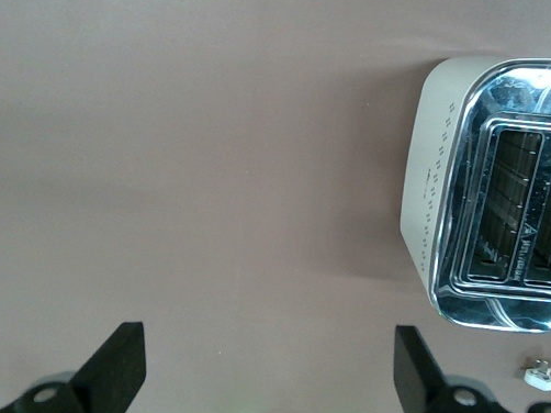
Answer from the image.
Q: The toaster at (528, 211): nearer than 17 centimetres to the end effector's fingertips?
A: Nope
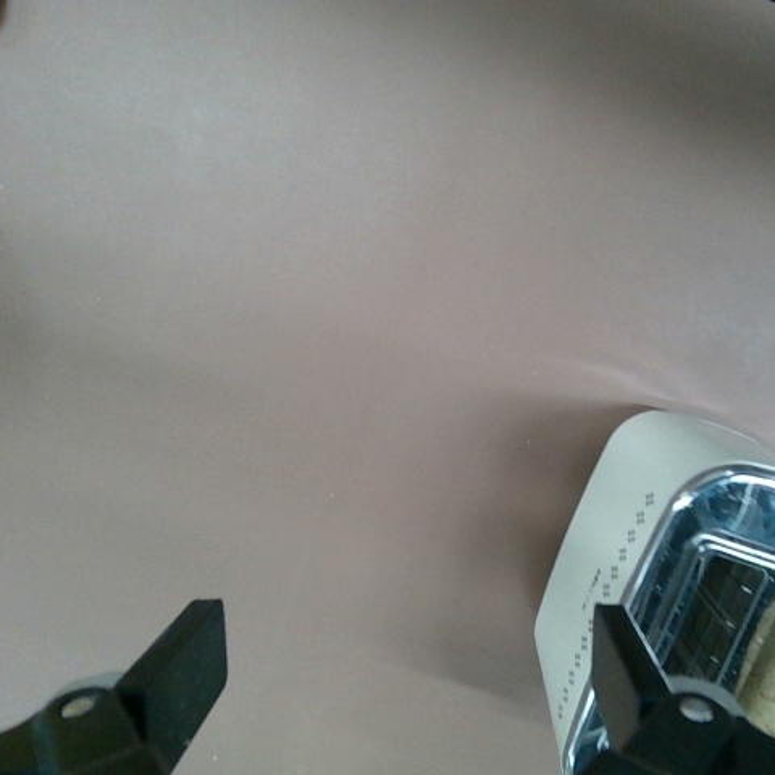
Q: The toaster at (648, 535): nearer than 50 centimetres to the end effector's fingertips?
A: Yep
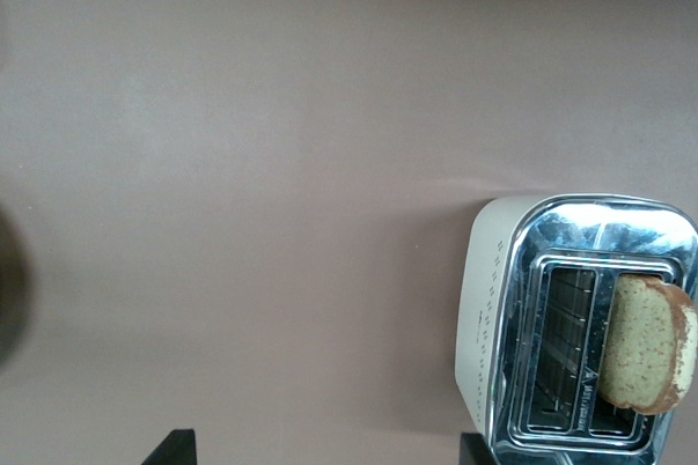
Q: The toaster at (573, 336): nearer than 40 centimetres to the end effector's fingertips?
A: Yep
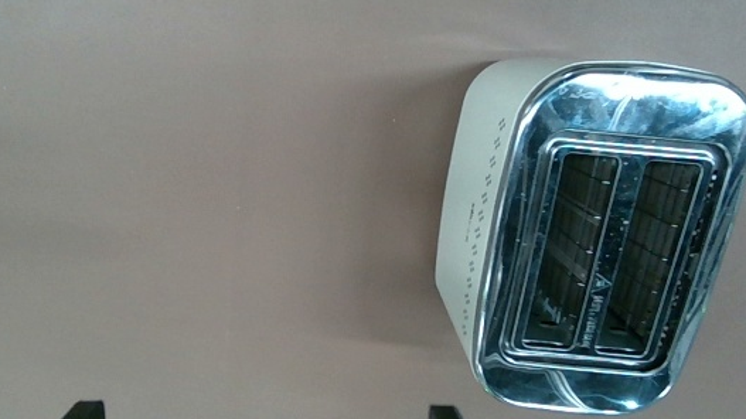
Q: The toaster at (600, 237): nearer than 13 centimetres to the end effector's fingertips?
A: Nope
